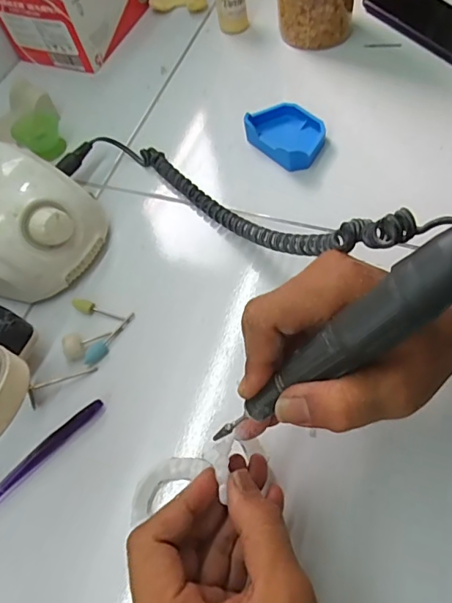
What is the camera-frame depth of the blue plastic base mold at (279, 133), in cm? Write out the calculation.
Edge pixels: (245, 113), (313, 163)
Actual size across the view ≈ 8.3 cm
Apparent size = √((313 − 245)² + (163 − 113)²) = 84 px
Focal length ≈ 460 px
Distance from the camera = focal length × actual size ÷ apparent size = 460 × 8.3 ÷ 84 = 45.5 cm
